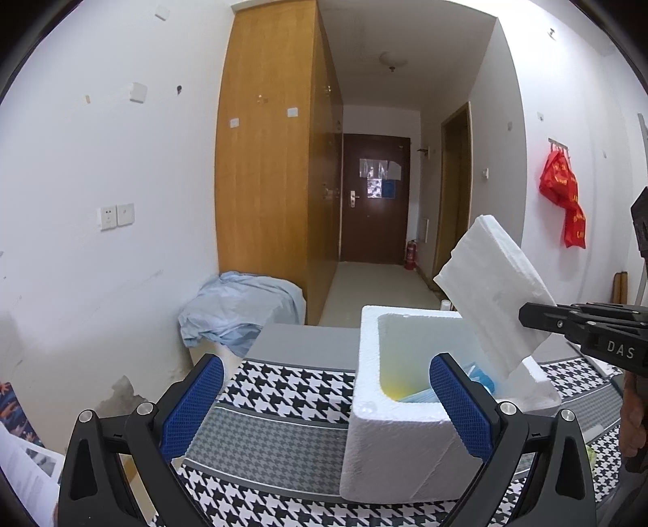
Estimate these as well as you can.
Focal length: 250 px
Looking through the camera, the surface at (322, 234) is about 197.3 centimetres away.
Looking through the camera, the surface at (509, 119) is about 101.3 centimetres away.
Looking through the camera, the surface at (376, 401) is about 15.1 centimetres away.
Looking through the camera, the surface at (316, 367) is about 43.2 centimetres away.
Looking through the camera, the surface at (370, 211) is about 370.1 centimetres away.
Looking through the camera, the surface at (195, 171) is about 112.9 centimetres away.
